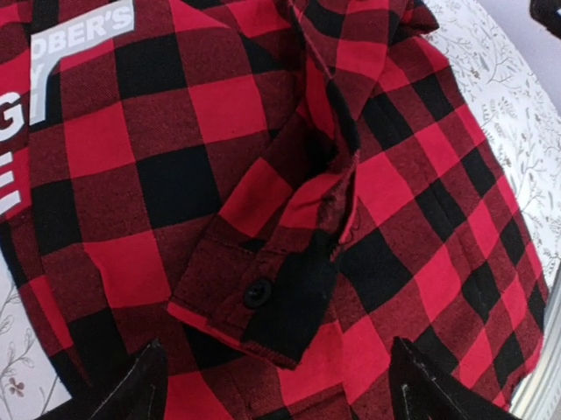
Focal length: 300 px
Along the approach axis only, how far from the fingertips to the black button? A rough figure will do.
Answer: 2 cm
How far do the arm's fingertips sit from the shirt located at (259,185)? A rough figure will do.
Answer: 9 cm
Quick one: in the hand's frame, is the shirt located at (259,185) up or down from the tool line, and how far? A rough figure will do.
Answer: 3 cm up
